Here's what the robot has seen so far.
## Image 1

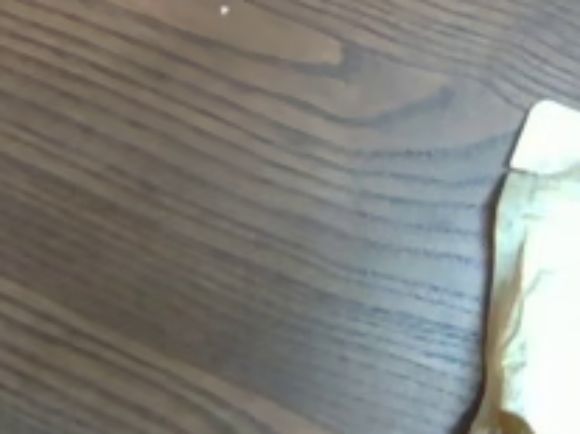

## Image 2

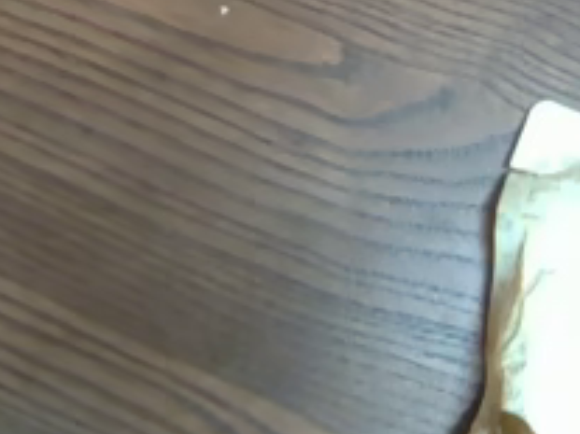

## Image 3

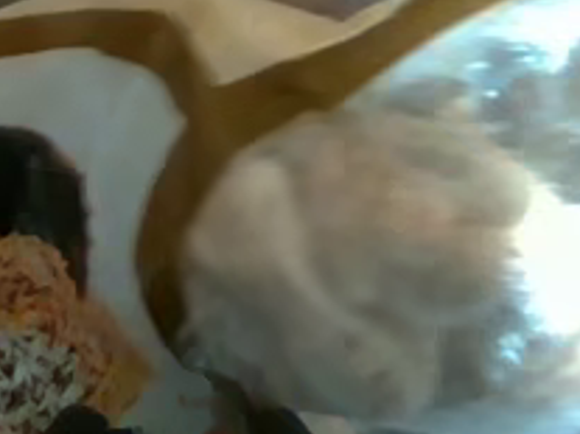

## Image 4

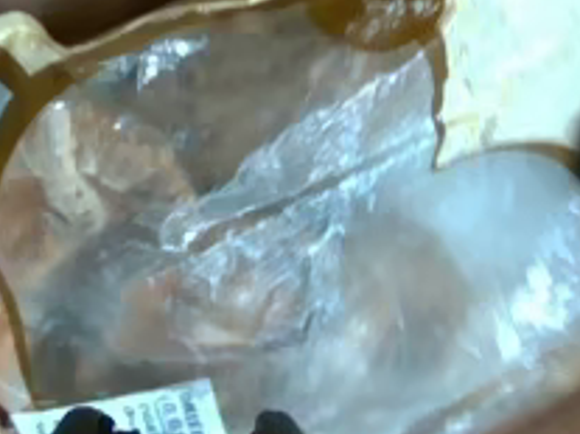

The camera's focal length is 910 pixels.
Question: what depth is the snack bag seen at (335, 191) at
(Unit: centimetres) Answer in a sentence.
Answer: The snack bag seen at (335, 191) sits 17.4 centimeters from the camera.

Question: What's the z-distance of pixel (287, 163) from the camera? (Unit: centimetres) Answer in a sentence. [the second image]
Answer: The scene depth at pixel (287, 163) is 31.8 centimeters.

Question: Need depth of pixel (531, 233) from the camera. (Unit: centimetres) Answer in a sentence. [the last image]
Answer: Judging by eye, pixel (531, 233) is 20.0 centimeters from the camera.

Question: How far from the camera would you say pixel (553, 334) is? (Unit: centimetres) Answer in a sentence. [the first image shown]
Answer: Looking through the camera, pixel (553, 334) is about 29.3 centimeters away.

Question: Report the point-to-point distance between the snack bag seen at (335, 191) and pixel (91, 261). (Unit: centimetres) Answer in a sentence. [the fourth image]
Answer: From the snack bag seen at (335, 191) to pixel (91, 261) it is 4.8 centimeters.

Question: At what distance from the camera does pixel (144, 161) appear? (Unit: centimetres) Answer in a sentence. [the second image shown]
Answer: The distance between the lens and pixel (144, 161) is 31.7 centimeters.

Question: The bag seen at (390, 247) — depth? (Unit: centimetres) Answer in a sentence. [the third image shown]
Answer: The bag seen at (390, 247) is at a depth of 8.4 centimeters.

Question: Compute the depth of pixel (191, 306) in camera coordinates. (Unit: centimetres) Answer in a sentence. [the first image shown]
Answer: Pixel (191, 306) appears at a camera distance of 31.5 centimeters.

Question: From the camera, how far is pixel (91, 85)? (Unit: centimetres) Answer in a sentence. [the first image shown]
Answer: Pixel (91, 85) is at a depth of 31.7 centimeters.

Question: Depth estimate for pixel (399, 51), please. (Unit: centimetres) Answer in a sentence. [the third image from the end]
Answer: The distance between the lens and pixel (399, 51) is 32.0 centimeters.

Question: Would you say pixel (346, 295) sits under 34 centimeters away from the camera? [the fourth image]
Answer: Yes.

